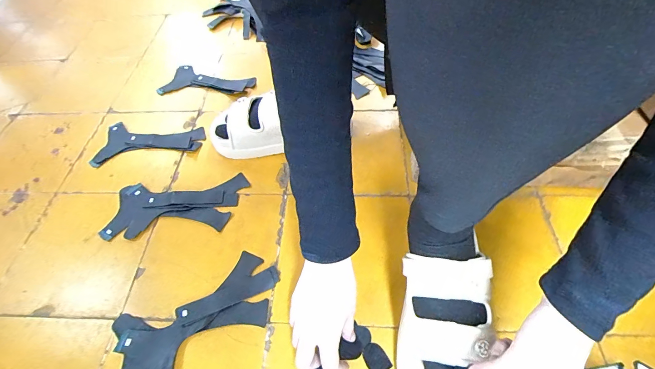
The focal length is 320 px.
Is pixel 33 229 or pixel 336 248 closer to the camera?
pixel 336 248

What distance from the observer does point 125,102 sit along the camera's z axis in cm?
69.7

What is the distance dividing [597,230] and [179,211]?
1.710 ft

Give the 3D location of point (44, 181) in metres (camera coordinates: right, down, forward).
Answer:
(-0.506, -0.005, 0.575)

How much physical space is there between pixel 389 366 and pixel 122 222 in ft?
1.466

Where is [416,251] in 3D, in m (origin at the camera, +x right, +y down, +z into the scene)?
(0.104, 0.079, 0.379)

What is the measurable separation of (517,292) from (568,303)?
0.206 metres

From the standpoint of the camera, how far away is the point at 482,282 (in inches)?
14.27

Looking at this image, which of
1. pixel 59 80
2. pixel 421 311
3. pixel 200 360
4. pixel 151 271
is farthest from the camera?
pixel 59 80

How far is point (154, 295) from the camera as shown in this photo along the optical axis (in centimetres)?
44.7

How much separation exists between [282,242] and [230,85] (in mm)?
385

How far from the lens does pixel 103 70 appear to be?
83.5 centimetres

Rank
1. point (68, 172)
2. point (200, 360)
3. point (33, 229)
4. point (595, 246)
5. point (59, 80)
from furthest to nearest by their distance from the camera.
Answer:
point (59, 80)
point (68, 172)
point (33, 229)
point (200, 360)
point (595, 246)

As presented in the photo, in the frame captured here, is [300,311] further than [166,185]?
No

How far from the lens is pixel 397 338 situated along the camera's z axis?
1.302 feet

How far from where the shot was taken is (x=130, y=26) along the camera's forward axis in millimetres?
960

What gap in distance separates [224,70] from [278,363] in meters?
0.627

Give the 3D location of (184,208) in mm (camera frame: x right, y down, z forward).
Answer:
(-231, 38, 518)

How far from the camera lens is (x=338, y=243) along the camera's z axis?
32.9 centimetres

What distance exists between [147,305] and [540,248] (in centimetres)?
55.2

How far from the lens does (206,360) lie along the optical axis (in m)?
0.399

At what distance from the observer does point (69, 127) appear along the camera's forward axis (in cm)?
64.6
